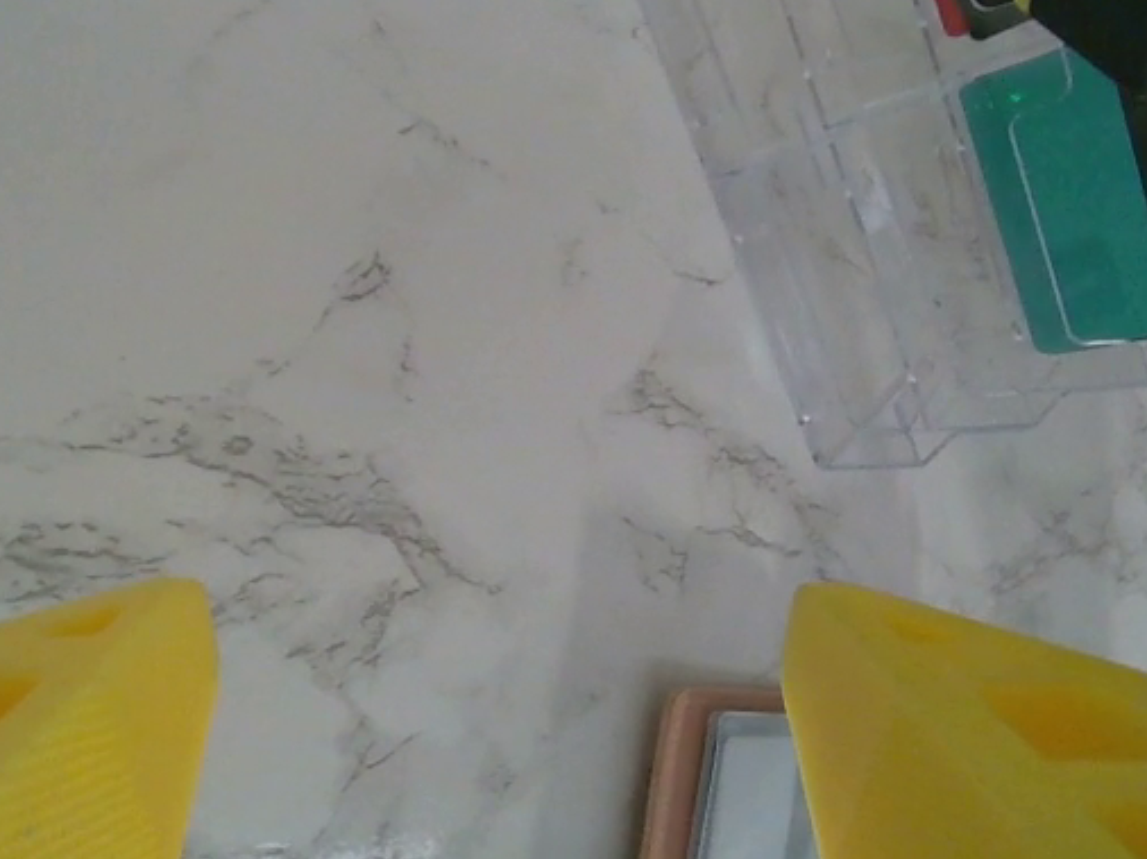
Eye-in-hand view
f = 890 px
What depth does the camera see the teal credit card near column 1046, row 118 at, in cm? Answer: Roughly 23.9 cm.
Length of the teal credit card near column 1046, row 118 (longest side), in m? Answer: Roughly 0.084 m.
